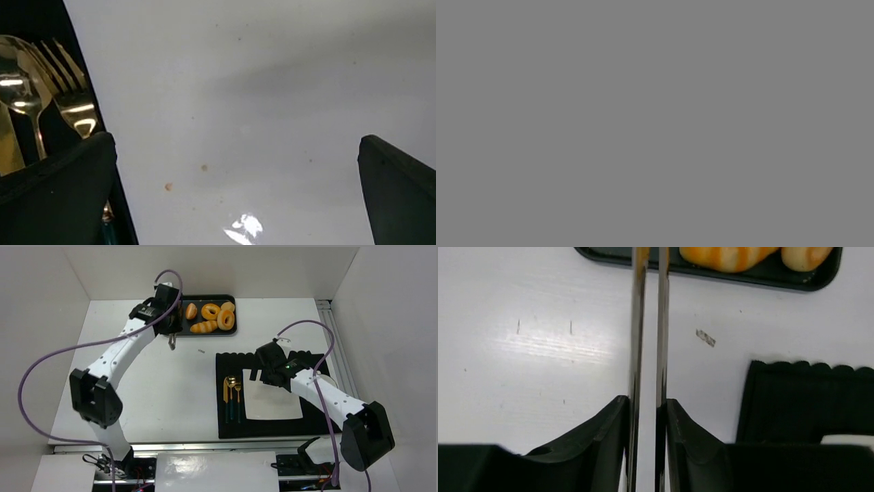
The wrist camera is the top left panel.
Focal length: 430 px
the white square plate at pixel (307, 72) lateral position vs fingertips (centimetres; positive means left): -3
